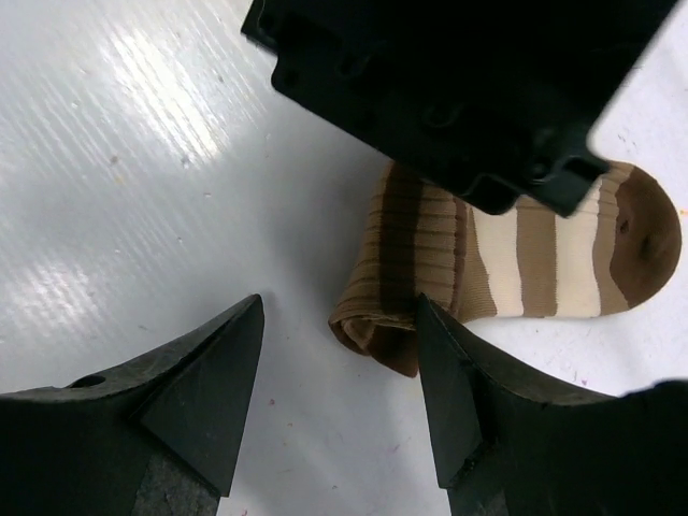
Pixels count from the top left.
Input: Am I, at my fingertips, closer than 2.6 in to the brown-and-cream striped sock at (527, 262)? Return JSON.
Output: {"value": false}
